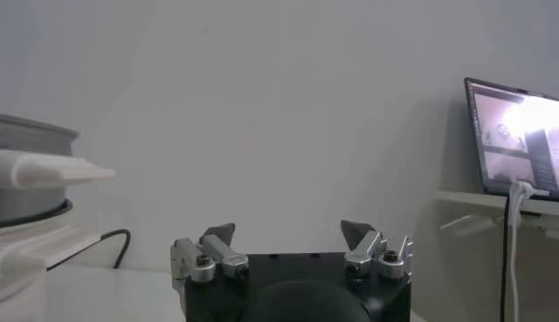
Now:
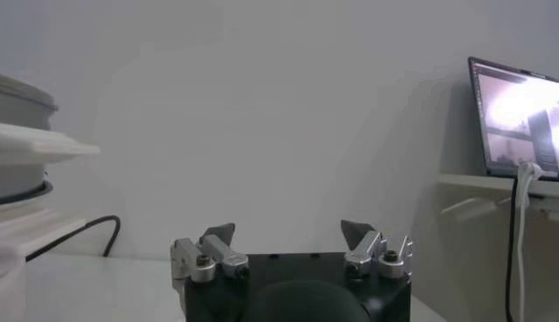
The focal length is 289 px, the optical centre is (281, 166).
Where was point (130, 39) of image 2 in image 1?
[143, 66]
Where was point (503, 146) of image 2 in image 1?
[500, 164]
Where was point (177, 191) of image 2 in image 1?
[184, 206]
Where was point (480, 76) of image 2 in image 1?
[477, 96]
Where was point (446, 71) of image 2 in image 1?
[444, 91]
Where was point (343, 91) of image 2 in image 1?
[343, 111]
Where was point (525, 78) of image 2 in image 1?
[522, 97]
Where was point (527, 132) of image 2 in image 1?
[525, 150]
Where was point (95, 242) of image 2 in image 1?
[106, 254]
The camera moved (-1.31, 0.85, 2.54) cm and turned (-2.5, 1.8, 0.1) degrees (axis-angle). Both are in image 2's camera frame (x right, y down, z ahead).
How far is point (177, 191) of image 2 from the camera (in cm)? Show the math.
Match in image 1: (184, 206)
Lens distortion: small
Without the rotation = (184, 206) rotated by (2.5, -1.8, -0.1) degrees = (174, 194)
Shift in x = 174 - 177 = -3 px, too small to triangulate
Depth by eye: about 50.8 cm
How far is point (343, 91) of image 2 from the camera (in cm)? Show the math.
Match in image 1: (343, 111)
Lens distortion: small
Without the rotation = (343, 111) rotated by (2.5, -1.8, -0.1) degrees = (334, 98)
Shift in x = 334 - 343 = -9 px, too small to triangulate
Depth by eye: about 56.2 cm
